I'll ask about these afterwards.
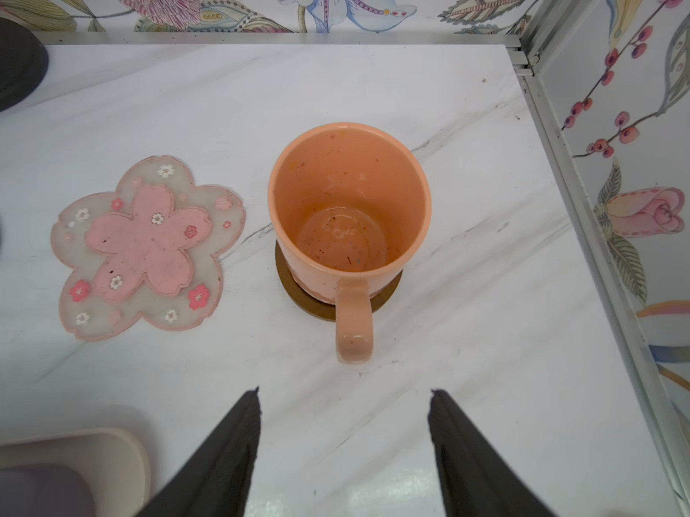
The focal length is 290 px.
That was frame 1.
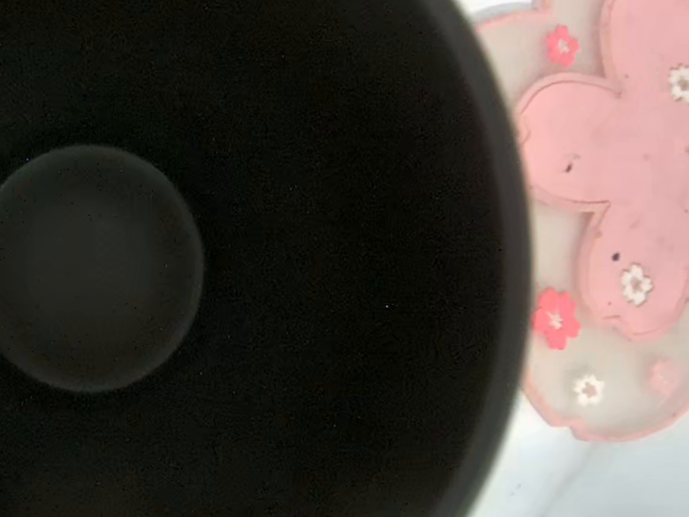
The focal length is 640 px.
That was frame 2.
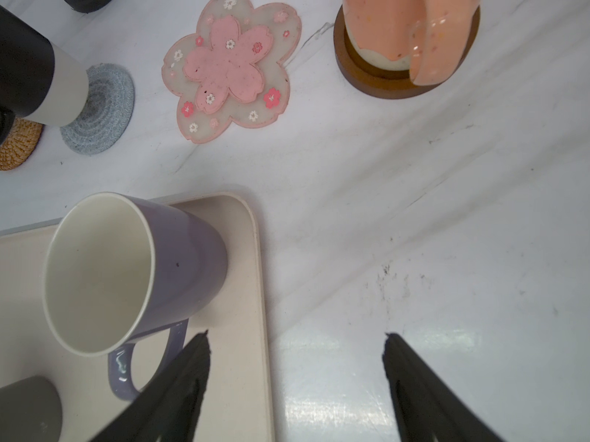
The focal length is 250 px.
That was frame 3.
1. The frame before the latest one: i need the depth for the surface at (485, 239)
8.0 centimeters, roughly.
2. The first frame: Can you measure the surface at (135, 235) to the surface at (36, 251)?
Best guess: 7.7 centimeters.
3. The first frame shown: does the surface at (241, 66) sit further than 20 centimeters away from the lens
yes
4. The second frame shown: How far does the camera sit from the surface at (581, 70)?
It's 22.0 centimeters away.
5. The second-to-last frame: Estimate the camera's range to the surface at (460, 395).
The camera is 8.0 centimeters from the surface at (460, 395).
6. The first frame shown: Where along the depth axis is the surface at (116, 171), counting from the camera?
Around 26.1 centimeters.
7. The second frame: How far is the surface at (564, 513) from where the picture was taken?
I'd estimate 21.6 centimeters.
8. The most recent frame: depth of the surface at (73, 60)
Maybe 23.8 centimeters.
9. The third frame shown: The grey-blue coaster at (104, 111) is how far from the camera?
It's roughly 27.5 centimeters from the lens.
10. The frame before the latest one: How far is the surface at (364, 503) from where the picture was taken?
Around 8.3 centimeters.
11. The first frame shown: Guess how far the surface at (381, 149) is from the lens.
Its depth is about 17.4 centimeters.
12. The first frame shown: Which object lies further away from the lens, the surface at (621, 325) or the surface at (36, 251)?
The surface at (621, 325), I'd say.
